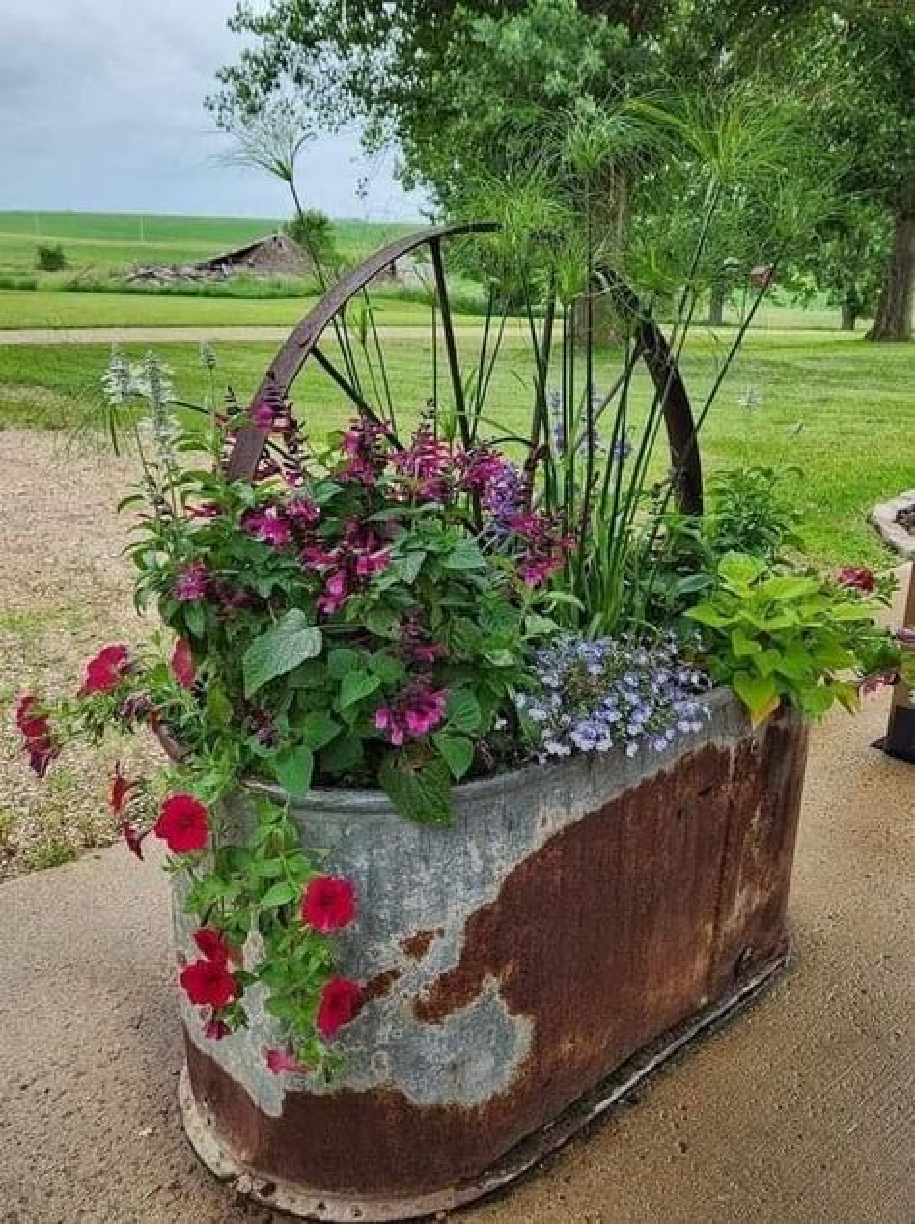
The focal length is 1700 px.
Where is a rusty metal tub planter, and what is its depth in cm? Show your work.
Pixel: (512, 970)
Edges: (217, 1172), (802, 755)
Span in the image = sqrt((802 - 217)^2 + (1172 - 755)^2) = 718 px
Physical span: about 97.6 cm
Depth = focal length * physical span / span in the image = 1700 * 97.6 / 718 = 231.1 cm
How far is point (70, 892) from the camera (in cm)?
301.6
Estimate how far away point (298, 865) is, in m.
2.060
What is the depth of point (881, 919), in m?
2.971
